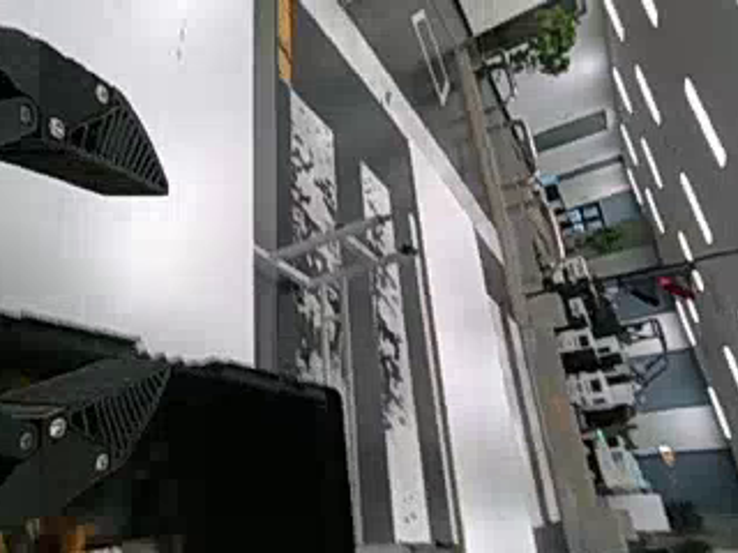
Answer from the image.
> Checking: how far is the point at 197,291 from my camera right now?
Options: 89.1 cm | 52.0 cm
52.0 cm
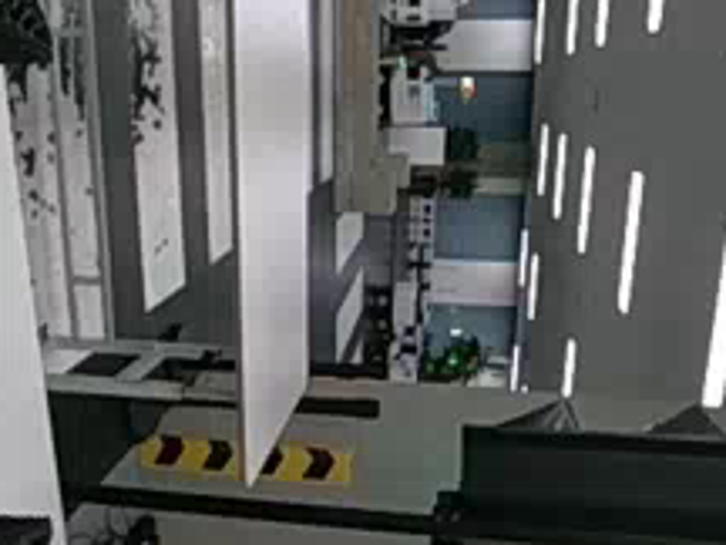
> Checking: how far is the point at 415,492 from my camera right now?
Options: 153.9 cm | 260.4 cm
260.4 cm
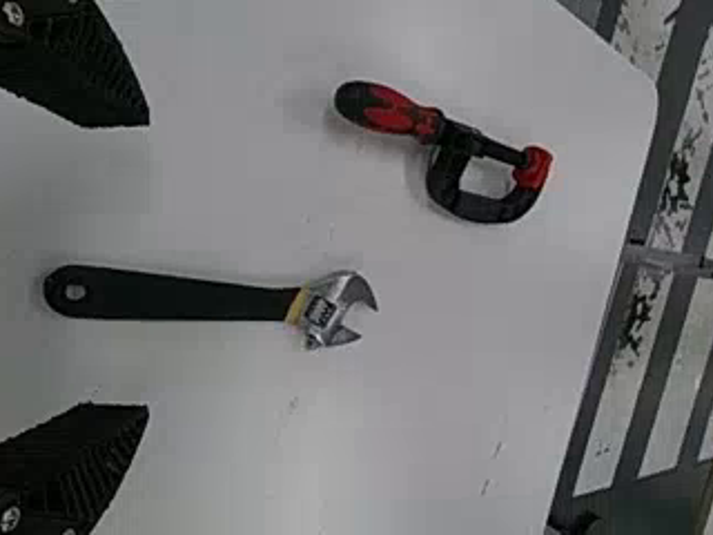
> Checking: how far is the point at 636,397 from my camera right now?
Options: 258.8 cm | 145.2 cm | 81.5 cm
258.8 cm
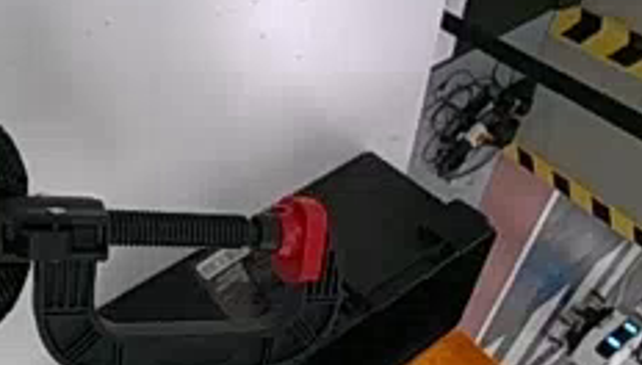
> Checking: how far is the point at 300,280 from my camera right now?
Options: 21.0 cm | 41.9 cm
21.0 cm
